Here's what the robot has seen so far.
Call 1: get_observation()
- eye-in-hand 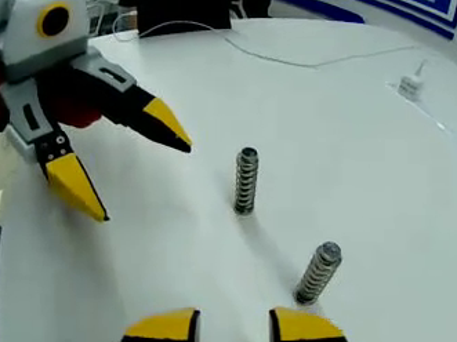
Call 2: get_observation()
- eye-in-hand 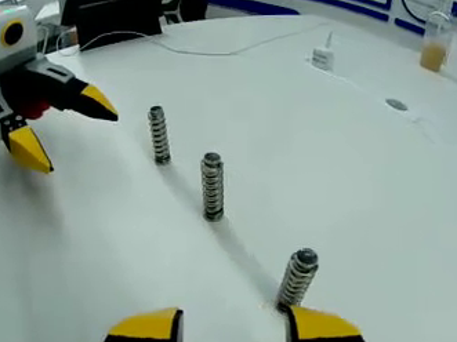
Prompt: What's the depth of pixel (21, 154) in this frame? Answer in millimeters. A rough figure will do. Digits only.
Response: 198

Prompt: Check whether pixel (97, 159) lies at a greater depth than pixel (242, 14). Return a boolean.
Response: false

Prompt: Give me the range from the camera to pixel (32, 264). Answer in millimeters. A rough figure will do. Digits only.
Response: 184

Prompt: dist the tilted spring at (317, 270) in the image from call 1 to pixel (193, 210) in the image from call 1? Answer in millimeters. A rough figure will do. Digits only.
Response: 118

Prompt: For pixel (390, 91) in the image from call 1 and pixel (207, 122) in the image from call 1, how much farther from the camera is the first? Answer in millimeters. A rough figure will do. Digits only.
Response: 105

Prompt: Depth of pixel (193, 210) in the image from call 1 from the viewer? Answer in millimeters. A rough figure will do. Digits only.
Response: 234

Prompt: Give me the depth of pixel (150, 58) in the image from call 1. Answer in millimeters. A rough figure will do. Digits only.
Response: 497

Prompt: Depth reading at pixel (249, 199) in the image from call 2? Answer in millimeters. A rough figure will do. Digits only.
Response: 248

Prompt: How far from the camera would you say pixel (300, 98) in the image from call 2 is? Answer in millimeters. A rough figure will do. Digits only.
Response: 408

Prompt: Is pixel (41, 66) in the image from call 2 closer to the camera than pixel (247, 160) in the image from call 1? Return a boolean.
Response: false

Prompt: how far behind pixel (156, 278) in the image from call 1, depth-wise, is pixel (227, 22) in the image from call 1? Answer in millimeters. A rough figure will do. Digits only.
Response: 470

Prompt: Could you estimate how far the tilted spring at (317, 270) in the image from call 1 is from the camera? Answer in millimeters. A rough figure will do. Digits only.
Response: 149

